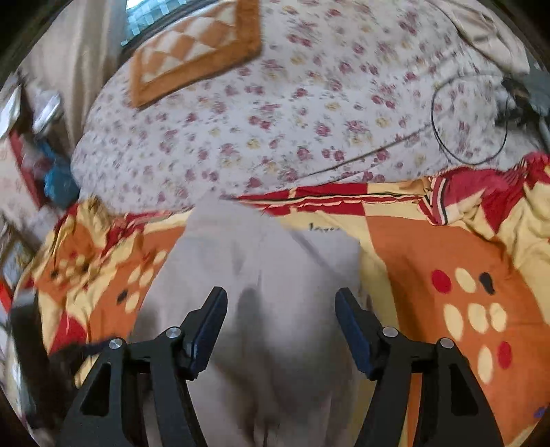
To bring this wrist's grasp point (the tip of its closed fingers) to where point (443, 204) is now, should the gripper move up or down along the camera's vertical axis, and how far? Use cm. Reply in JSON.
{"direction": "up", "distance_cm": 8.5}

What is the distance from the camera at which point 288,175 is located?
0.39 m

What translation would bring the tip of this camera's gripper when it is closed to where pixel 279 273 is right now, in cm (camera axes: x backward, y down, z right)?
(-1.9, -0.9, 0.0)

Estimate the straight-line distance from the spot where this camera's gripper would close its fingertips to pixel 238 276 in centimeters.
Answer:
4.4

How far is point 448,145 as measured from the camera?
29.2 centimetres

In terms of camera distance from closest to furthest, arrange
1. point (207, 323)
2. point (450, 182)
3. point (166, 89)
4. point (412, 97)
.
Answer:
point (207, 323) → point (450, 182) → point (412, 97) → point (166, 89)

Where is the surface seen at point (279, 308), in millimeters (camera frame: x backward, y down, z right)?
(-133, 49, 1)

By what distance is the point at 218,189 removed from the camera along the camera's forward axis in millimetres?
438

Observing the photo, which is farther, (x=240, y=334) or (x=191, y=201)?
(x=191, y=201)

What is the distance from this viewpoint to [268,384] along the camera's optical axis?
10.6 cm

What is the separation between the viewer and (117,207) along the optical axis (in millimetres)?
534

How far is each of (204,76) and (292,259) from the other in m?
0.47

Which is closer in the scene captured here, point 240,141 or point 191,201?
point 240,141

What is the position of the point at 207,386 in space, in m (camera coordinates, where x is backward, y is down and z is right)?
(-0.107, 0.100, -0.047)

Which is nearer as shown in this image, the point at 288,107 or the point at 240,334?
the point at 240,334

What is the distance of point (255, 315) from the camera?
0.13m

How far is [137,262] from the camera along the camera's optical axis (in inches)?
13.32

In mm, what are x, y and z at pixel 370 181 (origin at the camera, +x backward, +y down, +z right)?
(-370, -103, 176)

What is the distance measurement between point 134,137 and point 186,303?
22.58 inches

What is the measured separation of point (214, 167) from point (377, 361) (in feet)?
1.45

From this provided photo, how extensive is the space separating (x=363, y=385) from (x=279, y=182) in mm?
359

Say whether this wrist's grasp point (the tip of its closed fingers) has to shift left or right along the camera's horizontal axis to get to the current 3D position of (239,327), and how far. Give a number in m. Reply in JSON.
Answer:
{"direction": "left", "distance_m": 0.027}

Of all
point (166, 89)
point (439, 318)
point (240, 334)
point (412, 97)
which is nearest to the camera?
point (240, 334)

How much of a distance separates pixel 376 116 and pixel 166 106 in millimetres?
492

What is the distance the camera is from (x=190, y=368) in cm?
6.0

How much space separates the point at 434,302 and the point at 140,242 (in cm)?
53.2

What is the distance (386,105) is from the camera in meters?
0.32
